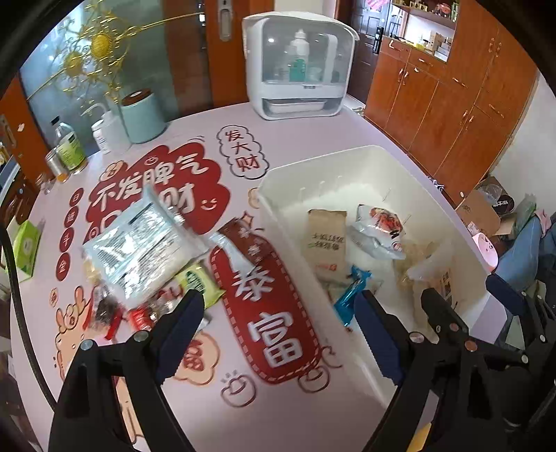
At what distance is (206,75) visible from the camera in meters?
0.476

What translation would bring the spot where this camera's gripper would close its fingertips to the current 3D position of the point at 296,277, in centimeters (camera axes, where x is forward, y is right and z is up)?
(12.2, 2.4, -1.5)

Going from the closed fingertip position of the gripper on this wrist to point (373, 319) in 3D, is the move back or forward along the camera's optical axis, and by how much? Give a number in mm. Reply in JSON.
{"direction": "back", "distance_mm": 44}

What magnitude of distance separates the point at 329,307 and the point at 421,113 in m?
1.906

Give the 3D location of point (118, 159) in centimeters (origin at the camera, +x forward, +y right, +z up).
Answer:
(42.3, -41.6, 19.9)

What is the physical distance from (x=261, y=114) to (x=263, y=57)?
159 mm

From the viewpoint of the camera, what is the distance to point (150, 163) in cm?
40.6

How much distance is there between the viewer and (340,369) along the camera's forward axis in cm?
21.9

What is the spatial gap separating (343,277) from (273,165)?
0.256 m

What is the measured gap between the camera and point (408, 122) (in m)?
1.417

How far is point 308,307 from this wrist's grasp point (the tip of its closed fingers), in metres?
0.148

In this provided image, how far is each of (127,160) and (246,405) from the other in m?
0.563

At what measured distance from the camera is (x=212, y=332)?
239 mm

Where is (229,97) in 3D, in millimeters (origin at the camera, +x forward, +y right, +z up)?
(554, -145, 431)

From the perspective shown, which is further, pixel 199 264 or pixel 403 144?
pixel 403 144

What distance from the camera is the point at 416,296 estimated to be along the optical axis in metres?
0.242

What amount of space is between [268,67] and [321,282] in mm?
460

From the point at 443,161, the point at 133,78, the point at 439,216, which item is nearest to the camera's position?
the point at 439,216

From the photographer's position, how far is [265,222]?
0.949 feet

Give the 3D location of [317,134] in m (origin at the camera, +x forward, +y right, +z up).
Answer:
(0.475, 0.099, 0.248)

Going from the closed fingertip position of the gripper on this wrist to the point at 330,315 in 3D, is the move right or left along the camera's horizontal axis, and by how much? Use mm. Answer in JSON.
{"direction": "right", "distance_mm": 49}

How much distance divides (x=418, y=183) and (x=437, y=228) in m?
0.078

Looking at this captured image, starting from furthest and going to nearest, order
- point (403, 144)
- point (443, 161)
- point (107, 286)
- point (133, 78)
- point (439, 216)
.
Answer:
point (403, 144), point (443, 161), point (133, 78), point (439, 216), point (107, 286)

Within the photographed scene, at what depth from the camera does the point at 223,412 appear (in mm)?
184

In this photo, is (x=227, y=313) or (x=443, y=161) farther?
(x=443, y=161)

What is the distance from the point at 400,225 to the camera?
0.903 feet

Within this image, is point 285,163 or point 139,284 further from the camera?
point 285,163
